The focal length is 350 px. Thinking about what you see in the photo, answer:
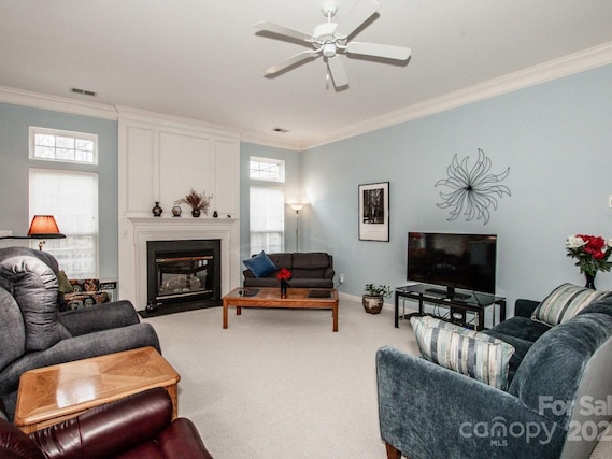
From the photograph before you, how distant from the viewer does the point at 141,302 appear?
532 cm

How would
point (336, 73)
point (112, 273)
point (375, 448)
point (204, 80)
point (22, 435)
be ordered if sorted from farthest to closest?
point (112, 273), point (204, 80), point (336, 73), point (375, 448), point (22, 435)

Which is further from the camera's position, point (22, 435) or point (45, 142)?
point (45, 142)

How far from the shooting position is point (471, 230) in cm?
442

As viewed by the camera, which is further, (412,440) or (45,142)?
(45,142)

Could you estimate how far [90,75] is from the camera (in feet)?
13.2

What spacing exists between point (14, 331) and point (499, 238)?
180 inches

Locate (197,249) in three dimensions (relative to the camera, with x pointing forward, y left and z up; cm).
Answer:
(585, 183, -34)

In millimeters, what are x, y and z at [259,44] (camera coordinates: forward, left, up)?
(3286, 438, 1752)

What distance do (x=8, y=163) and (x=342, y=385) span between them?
494cm

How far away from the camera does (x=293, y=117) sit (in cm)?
549

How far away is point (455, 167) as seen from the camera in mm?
4577

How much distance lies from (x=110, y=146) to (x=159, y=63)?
2.09 m

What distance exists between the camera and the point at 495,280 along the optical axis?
158 inches

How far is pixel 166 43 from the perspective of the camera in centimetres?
326

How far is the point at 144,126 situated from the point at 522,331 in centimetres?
554

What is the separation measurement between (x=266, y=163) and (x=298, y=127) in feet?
3.88

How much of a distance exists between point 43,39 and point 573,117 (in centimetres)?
521

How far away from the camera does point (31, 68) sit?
12.6 ft

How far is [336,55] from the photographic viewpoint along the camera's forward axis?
107 inches

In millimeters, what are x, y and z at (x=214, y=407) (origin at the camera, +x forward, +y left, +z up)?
(2589, 682, -1332)

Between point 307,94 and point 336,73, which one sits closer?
point 336,73

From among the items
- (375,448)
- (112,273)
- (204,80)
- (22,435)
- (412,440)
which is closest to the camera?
(22,435)
